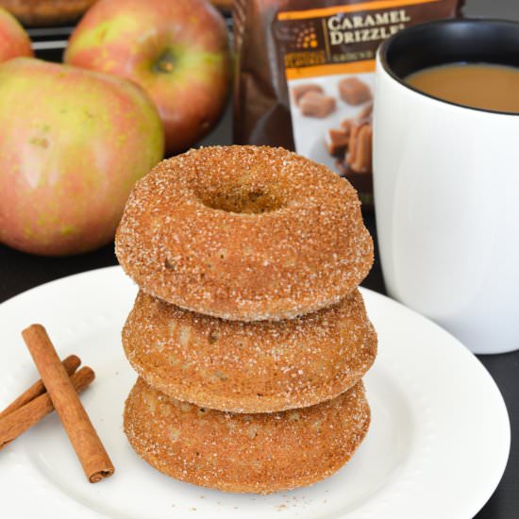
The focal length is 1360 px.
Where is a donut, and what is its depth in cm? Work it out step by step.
Pixel: (243, 233)
Edges: (119, 226), (372, 242)
Span in the image = √((372 − 119)² + (242 − 226)²) = 254 px
Actual span ≈ 7.7 cm
Distance from the camera = focal length × actual span / span in the image = 1360 × 7.7 / 254 = 41.2 cm
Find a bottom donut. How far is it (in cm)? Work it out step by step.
Pixel: (245, 441)
Edges: (126, 435), (359, 443)
Span in the image = √((359 − 126)² + (443 − 435)²) = 233 px
Actual span ≈ 7.4 cm
Distance from the camera = focal length × actual span / span in the image = 1360 × 7.4 / 233 = 43.2 cm
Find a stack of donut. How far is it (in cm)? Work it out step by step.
Pixel: (246, 319)
Edges: (238, 146), (255, 492)
Span in the image = √((255 − 238)² + (492 − 146)²) = 346 px
Actual span ≈ 10.7 cm
Distance from the camera = focal length × actual span / span in the image = 1360 × 10.7 / 346 = 42.1 cm
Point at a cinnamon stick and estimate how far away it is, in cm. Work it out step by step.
Pixel: (67, 404)
Edges: (29, 326), (103, 477)
Span in the image = √((103 − 29)² + (477 − 326)²) = 168 px
Actual span ≈ 5.6 cm
Distance from the camera = focal length × actual span / span in the image = 1360 × 5.6 / 168 = 45.3 cm
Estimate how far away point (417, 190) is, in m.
0.501
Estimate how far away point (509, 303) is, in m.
0.509
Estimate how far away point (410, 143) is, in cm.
49.4
